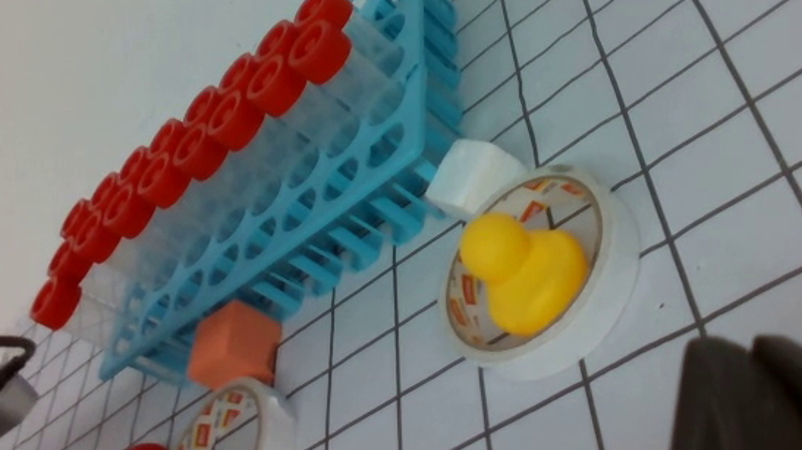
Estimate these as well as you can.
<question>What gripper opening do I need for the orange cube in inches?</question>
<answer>About 1.6 inches, judging by the image.</answer>
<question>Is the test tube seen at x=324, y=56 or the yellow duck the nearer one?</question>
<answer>The yellow duck sits closer.</answer>
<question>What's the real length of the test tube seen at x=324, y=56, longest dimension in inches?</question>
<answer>Best guess, 2.2 inches.</answer>
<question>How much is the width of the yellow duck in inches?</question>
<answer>1.5 inches</answer>
